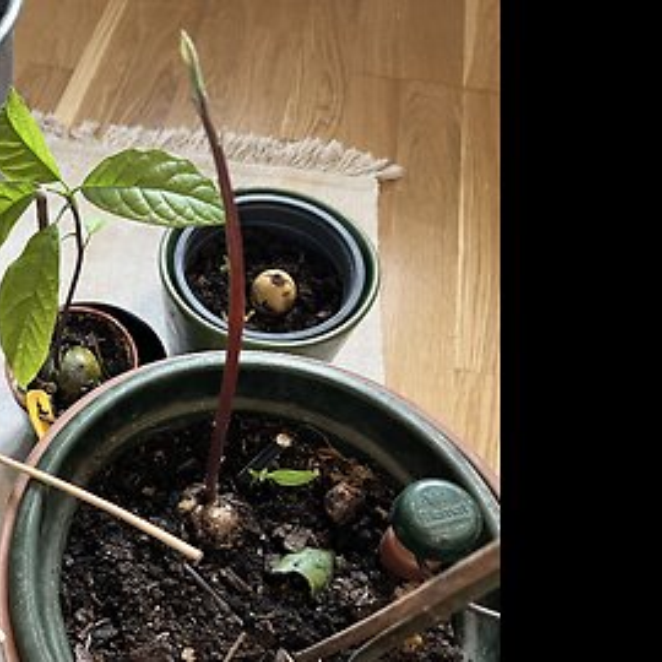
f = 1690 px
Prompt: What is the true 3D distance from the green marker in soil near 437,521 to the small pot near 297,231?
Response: Approx. 13.9 inches

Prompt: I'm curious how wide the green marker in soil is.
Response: Approx. 1.4 inches

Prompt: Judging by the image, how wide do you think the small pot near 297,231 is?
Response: Approx. 4.7 inches

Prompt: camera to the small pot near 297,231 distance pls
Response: Approx. 38.4 inches

